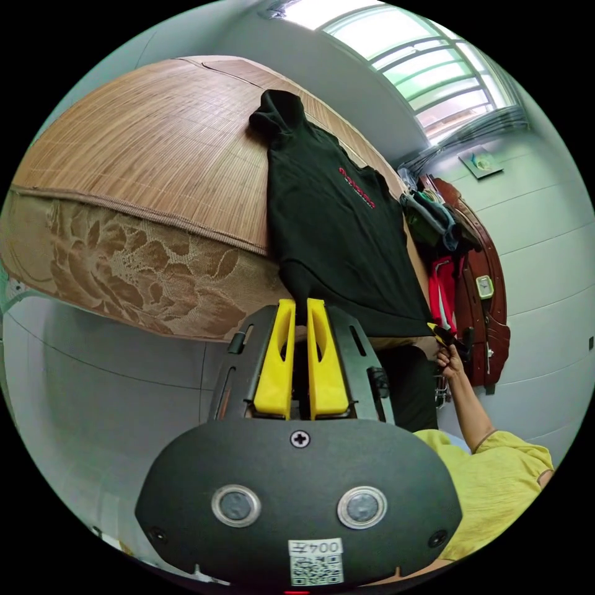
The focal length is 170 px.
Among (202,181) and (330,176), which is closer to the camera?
(202,181)

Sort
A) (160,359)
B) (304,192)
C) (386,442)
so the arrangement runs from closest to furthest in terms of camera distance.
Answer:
1. (386,442)
2. (304,192)
3. (160,359)

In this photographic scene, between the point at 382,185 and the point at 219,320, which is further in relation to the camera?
the point at 382,185

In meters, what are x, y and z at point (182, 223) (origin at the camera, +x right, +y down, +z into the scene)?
(-0.158, -0.107, 0.191)

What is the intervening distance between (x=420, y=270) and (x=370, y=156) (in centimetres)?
96.4

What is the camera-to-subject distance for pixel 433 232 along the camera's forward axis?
0.971m

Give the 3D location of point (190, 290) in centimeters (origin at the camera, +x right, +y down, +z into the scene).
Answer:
(-16.2, -1.8, 23.2)

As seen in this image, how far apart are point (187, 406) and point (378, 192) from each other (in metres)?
1.290

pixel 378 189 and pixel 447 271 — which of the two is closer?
pixel 378 189

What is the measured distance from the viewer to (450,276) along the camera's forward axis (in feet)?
3.686

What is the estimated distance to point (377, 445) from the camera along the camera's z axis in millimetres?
43

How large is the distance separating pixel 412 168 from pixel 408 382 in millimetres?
3008

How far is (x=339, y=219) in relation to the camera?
37.5 cm

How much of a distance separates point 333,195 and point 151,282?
43.1 cm

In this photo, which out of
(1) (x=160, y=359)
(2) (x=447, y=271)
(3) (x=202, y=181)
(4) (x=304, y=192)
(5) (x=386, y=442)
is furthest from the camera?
(2) (x=447, y=271)

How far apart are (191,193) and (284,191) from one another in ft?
0.564

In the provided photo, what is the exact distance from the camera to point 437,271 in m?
1.104

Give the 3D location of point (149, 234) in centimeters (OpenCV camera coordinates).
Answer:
(-19.9, -9.0, 17.1)

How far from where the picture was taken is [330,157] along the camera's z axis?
17.62 inches

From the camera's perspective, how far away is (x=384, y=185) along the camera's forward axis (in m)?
0.659

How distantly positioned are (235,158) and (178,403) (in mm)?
930

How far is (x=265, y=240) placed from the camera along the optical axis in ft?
0.892

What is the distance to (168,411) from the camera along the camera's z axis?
567mm
